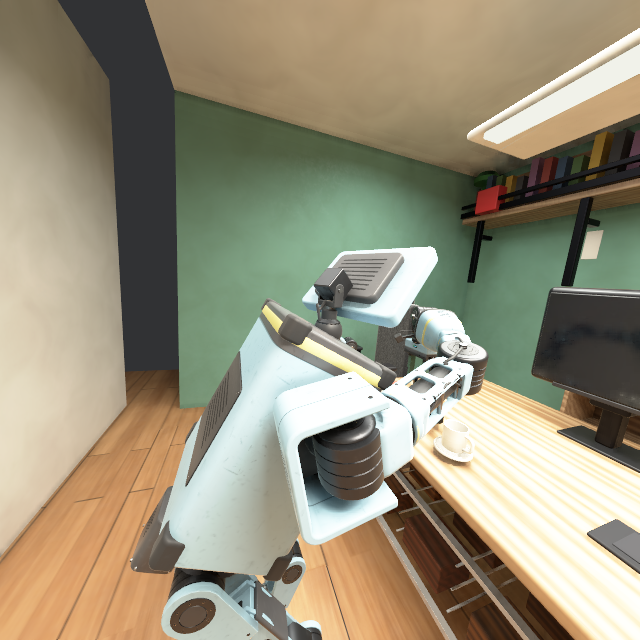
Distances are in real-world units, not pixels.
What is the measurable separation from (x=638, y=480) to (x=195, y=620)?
1440 mm

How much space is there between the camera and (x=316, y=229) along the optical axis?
2.571 m

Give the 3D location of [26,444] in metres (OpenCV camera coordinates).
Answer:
(-1.516, 0.643, 1.260)

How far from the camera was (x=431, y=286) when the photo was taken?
318.3 cm

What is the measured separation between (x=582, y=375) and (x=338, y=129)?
8.628ft

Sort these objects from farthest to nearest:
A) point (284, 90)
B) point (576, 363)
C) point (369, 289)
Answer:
point (284, 90), point (576, 363), point (369, 289)

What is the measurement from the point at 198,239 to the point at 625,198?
11.525 feet

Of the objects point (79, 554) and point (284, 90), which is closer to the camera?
point (79, 554)

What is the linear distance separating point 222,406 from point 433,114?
2.719 m

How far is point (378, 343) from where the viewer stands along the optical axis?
2199mm

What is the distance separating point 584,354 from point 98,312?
2.995 metres

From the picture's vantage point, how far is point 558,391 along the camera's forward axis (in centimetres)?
242.2

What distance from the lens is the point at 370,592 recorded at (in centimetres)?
110.3

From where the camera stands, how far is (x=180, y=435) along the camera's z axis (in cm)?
205.2

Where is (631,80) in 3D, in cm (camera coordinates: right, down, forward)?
(102.9, -79.1, 80.6)

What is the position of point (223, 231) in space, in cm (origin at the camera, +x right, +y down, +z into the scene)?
(-90.7, -83.2, 229.3)

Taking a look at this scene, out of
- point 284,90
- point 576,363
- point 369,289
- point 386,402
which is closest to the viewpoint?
point 386,402

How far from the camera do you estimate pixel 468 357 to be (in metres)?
0.491

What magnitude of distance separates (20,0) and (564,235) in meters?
4.100

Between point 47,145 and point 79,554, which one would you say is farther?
point 47,145

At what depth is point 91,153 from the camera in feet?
5.796

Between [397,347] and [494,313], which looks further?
[494,313]

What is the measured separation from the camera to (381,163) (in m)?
2.674
